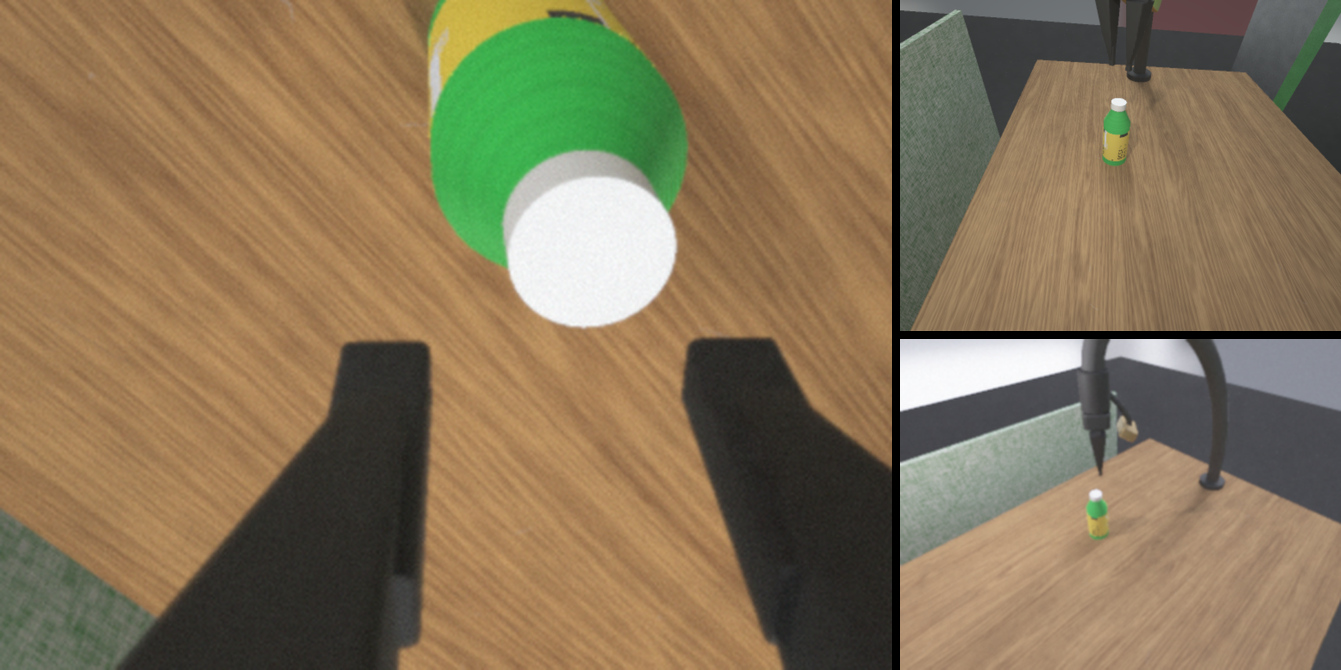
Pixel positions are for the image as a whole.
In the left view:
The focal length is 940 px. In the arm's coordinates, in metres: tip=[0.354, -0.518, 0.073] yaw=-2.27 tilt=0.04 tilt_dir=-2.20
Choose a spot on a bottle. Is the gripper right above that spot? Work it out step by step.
Bottle: pixel (553, 138)
Going straight down, the gripper lands at: (498, 114)
Gap right in the picture ≈ 0.009 m
Gap up in the picture ≈ -0.001 m
Picture right, in the arm's axes = (cos(yaw), sin(yaw)) = (cos(-2.27), sin(-2.27)) = (-0.644, -0.765)
Picture up, in the arm's axes = (-sin(yaw), cos(yaw)) = (0.765, -0.644)
Move = gap right × picture right + gap up × picture up = 0.009 × (-0.644, -0.765) + (-0.001) × (0.765, -0.644) = (-0.007, -0.006) m
New position = tip + move = (0.354, -0.518) + (-0.007, -0.006) = (0.347, -0.524) m
Length of the move = √((-0.007)² + (-0.006)²) = 0.009 m
Lined up (within 0.02 m)? 0.009 < 0.02, so yes
